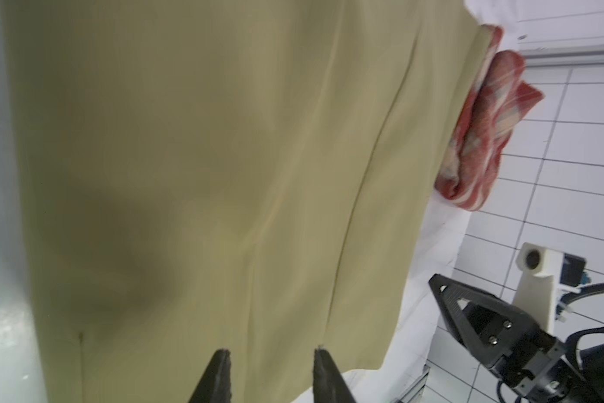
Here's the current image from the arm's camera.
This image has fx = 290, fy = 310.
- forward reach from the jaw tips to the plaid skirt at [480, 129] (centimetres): 32.1
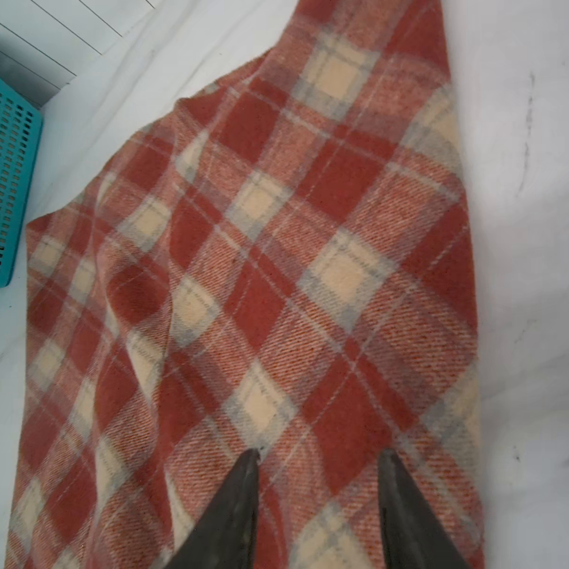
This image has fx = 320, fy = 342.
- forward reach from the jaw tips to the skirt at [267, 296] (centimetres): 11.1
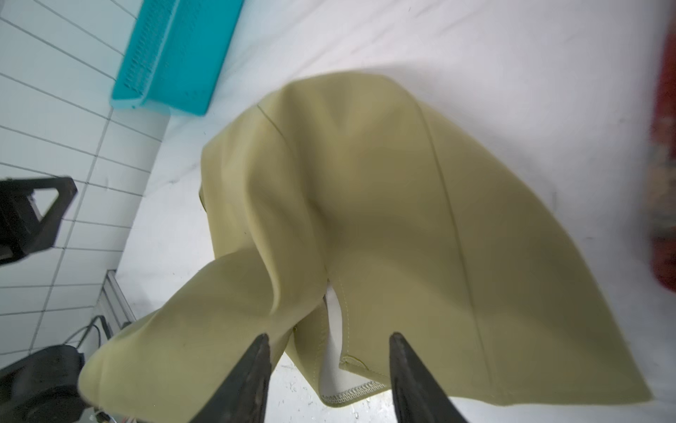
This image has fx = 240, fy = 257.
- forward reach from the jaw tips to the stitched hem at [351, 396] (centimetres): 5.6
